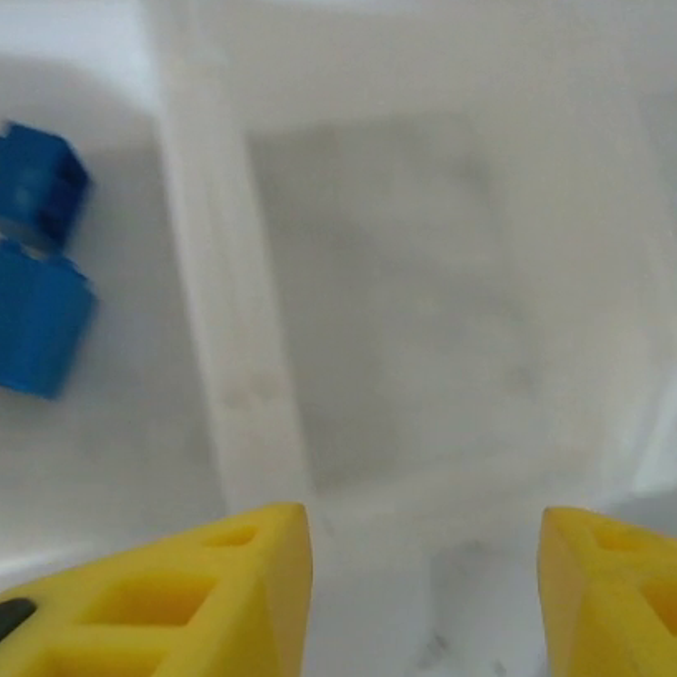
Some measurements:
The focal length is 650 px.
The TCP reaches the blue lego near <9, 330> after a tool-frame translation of 12.8 cm left, 2.2 cm down and 10.0 cm forward.
